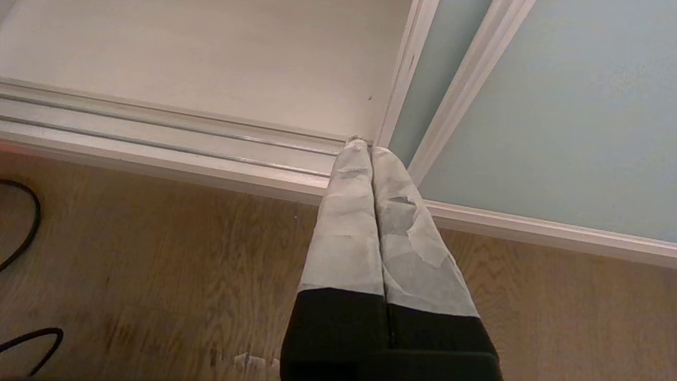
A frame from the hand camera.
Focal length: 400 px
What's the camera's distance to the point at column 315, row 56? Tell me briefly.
Its depth is about 755 mm.

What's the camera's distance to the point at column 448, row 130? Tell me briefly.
Its depth is about 441 mm.

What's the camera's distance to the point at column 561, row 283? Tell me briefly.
Its depth is about 726 mm.

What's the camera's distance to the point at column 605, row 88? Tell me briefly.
Its depth is about 359 mm.

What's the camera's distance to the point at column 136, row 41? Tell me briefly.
Its depth is about 744 mm.

